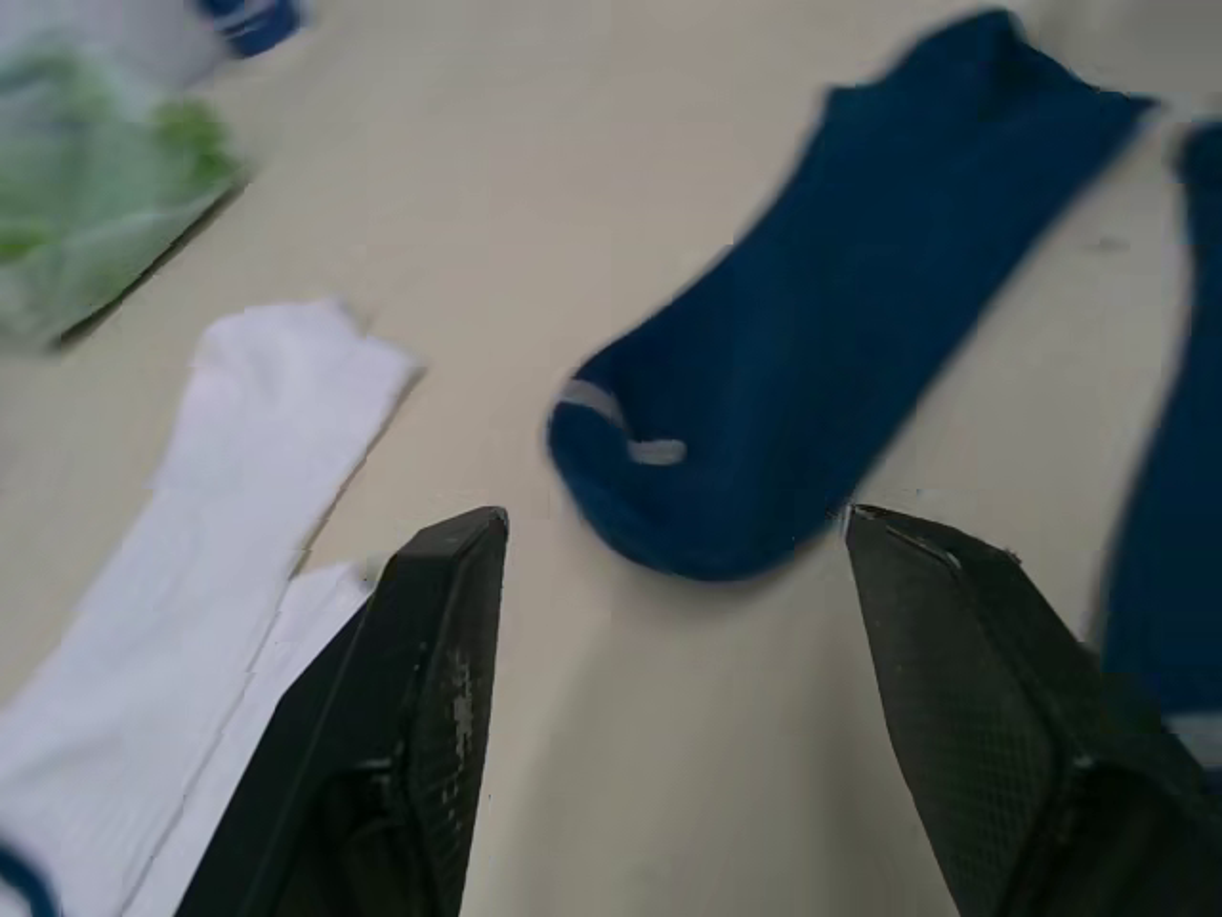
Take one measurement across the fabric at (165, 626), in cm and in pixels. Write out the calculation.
Physical span: about 19.4 cm
Opposite edges: (37, 867), (337, 306)
Span in pixels = sqrt((337 - 37)^2 + (867 - 306)^2) = 636 px
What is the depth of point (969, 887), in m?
0.07
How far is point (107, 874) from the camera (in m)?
0.17
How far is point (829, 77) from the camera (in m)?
0.28
